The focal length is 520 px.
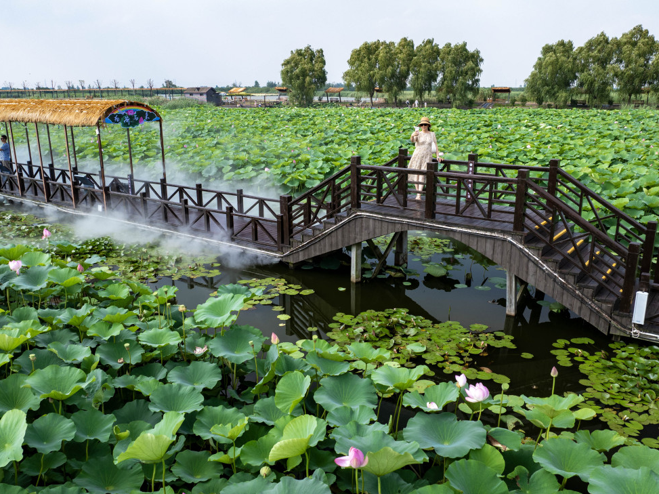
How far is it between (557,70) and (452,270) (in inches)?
1390

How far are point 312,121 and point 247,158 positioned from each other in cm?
1056

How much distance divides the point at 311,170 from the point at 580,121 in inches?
549

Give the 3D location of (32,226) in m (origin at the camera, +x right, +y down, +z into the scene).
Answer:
(-6.45, -0.44, 11.33)

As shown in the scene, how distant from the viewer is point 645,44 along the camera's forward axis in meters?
37.6

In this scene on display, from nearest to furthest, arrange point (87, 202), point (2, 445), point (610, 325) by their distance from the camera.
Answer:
1. point (2, 445)
2. point (610, 325)
3. point (87, 202)

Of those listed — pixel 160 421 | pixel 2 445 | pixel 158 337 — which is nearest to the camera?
pixel 2 445

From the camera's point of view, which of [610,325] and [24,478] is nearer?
[24,478]

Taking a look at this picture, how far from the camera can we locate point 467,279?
28.8ft

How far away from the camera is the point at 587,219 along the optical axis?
28.5 feet

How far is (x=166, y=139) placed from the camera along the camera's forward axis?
20426 millimetres

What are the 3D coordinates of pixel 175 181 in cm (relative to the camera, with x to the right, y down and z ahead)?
(-441, -187, 1498)

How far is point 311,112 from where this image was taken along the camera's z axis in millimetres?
30693

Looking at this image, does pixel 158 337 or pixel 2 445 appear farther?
pixel 158 337

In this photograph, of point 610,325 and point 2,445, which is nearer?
point 2,445

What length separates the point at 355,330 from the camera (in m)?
6.63

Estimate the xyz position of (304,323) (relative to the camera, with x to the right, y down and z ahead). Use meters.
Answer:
(-0.35, 1.06, 7.19)

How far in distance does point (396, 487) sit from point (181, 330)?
106 inches

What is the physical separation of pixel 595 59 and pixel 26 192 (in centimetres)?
3997

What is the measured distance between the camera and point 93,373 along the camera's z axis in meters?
3.28

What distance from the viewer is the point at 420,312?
295 inches

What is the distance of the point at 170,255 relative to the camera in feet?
31.6

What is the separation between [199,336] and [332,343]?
237 centimetres
